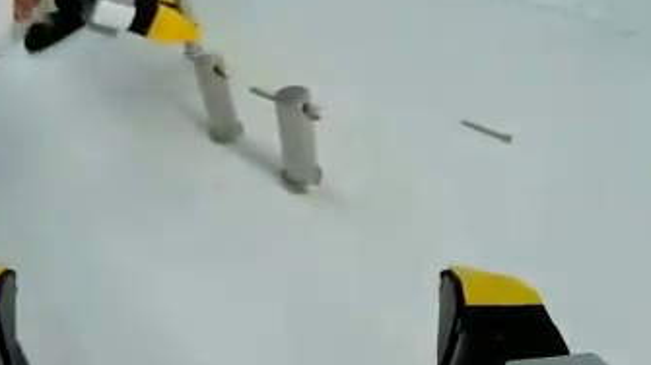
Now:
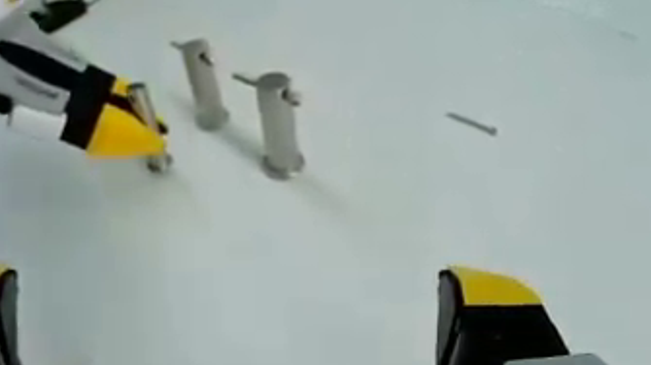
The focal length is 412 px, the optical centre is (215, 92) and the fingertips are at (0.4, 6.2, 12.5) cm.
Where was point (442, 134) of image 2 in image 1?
[454, 142]
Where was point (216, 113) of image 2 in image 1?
[230, 126]
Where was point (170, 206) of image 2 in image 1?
[181, 216]
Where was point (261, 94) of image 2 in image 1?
[280, 108]
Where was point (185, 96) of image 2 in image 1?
[197, 108]
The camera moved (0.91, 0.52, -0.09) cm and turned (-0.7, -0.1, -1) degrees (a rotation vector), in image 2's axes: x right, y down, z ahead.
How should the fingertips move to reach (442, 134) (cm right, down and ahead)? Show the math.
Same point in image 1: (454, 142)
Lens distortion: too large to triangulate
Depth by eye: about 24.6 cm
Right of the camera: about 15.3 cm
Down from the camera: about 2.8 cm
Offset = (right, down, depth) - fingertips = (15.3, 2.8, 24.6) - (0.4, 6.2, 12.5) = (14.9, -3.4, 12.1) cm
If I closed now, would that point be between the fingertips? no
